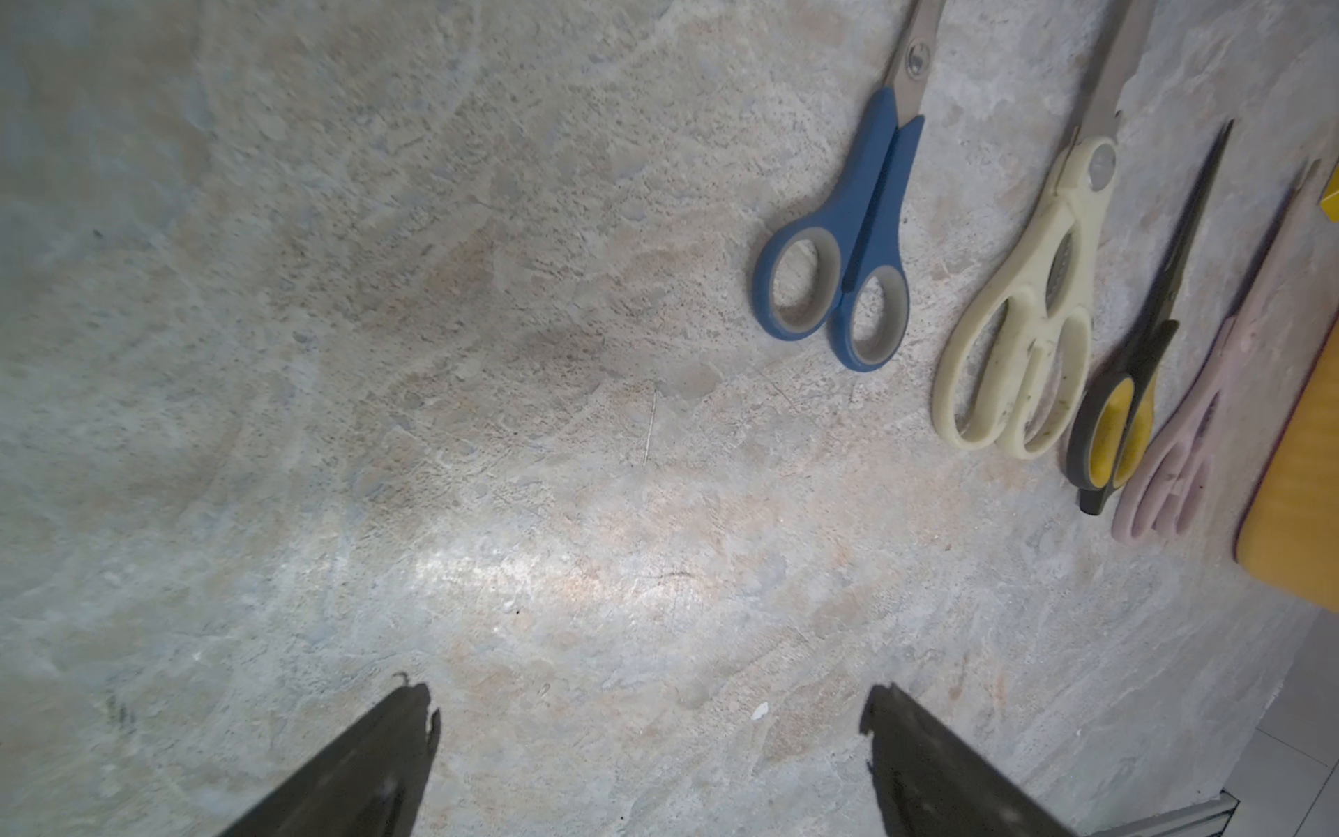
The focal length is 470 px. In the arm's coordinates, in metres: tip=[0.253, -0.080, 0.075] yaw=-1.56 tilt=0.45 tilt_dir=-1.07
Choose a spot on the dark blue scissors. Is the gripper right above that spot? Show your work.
Dark blue scissors: at (848, 231)
Where the gripper would land: (575, 553)
Error right in the picture ~ 0.092 m
Error up in the picture ~ 0.094 m
Picture right, in the arm's axes = (cos(yaw), sin(yaw)) = (cos(-1.56), sin(-1.56)) = (0.011, -1.000)
Picture up, in the arm's axes = (-sin(yaw), cos(yaw)) = (1.000, 0.011)
Move = error right * picture right + error up * picture up = 0.092 * (0.011, -1.000) + 0.094 * (1.000, 0.011) = (0.095, -0.091) m
Goal = tip + move = (0.253, -0.080) + (0.095, -0.091) = (0.348, -0.171) m
Distance to move = sqrt(0.095**2 + (-0.091)**2) = 0.132 m
Lined up (within 0.02 m)? 0.132 >= 0.02, so no
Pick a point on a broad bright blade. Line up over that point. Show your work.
Broad bright blade: at (1118, 65)
Where the gripper would land: (575, 553)
Error right in the picture ~ 0.217 m
Error up in the picture ~ 0.155 m
Picture right, in the arm's axes = (cos(yaw), sin(yaw)) = (cos(-1.56), sin(-1.56)) = (0.011, -1.000)
Picture up, in the arm's axes = (-sin(yaw), cos(yaw)) = (1.000, 0.011)
Move = error right * picture right + error up * picture up = 0.217 * (0.011, -1.000) + 0.155 * (1.000, 0.011) = (0.157, -0.215) m
Goal = tip + move = (0.253, -0.080) + (0.157, -0.215) = (0.410, -0.295) m
Distance to move = sqrt(0.157**2 + (-0.215)**2) = 0.266 m
Lined up before the move (within 0.02 m)? 0.266 >= 0.02, so no
